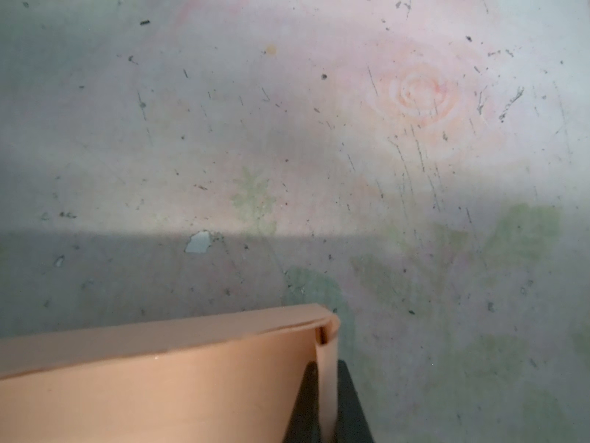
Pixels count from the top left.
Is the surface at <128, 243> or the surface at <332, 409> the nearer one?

the surface at <332, 409>

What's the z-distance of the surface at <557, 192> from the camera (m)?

It's about 0.127 metres away.

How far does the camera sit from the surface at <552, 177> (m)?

0.128 metres from the camera.

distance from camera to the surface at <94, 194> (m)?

The surface at <94, 194> sits about 0.132 metres away.

